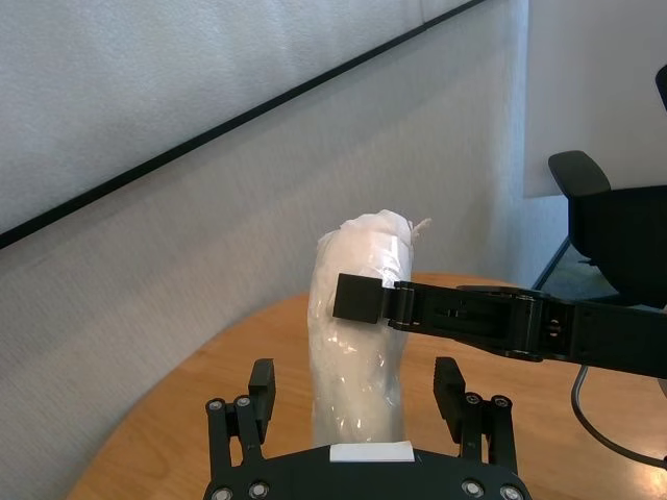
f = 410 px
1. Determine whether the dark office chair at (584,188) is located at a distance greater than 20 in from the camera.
Yes.
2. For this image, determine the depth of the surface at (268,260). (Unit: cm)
59.9
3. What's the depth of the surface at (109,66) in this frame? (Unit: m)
0.389
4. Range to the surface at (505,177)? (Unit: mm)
1115
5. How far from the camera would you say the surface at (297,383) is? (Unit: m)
0.448
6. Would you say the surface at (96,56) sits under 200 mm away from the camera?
No.
